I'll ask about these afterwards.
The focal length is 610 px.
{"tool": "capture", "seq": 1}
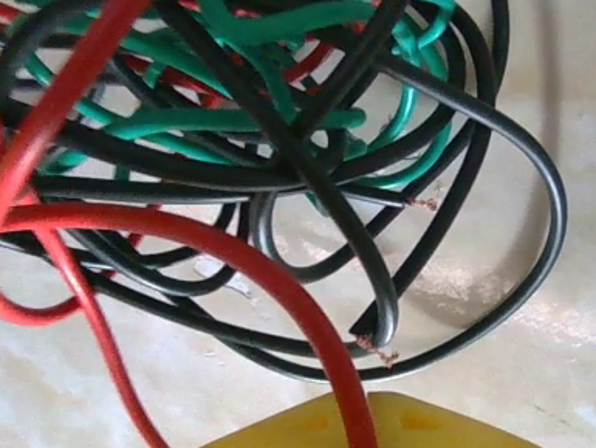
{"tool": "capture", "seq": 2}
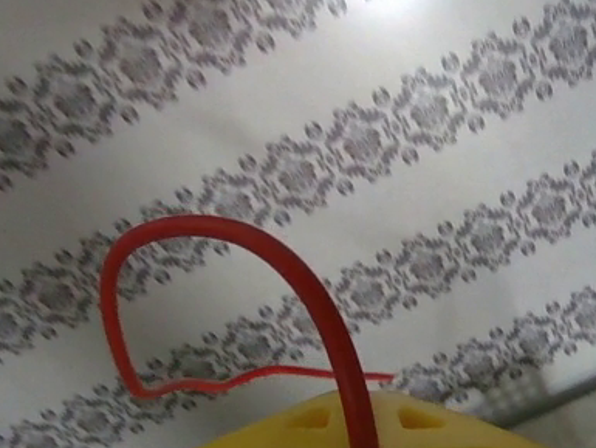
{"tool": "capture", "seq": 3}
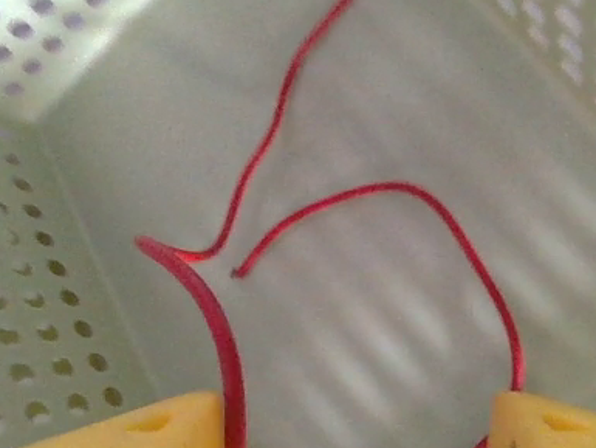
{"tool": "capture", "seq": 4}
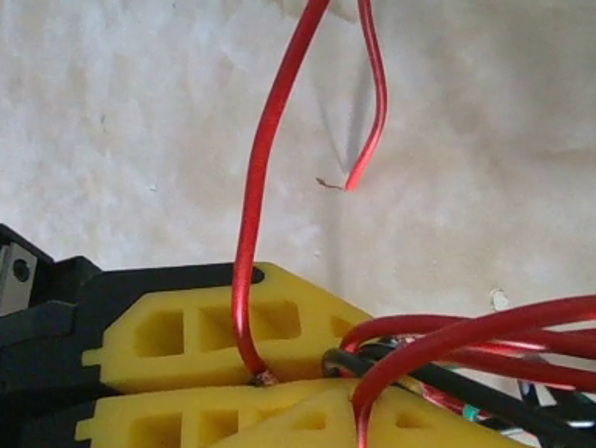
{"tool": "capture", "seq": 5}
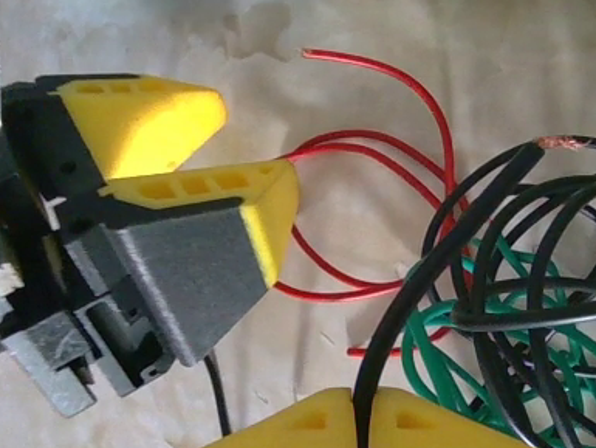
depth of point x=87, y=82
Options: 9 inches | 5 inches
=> 9 inches
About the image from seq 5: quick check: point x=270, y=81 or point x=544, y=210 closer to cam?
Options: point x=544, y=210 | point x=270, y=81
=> point x=544, y=210
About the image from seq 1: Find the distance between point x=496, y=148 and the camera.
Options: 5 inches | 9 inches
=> 5 inches
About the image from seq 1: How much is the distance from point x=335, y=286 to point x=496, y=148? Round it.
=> 2 inches
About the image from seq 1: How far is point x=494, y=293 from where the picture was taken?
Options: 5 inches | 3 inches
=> 5 inches
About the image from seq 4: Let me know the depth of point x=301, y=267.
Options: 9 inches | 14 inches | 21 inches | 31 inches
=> 9 inches
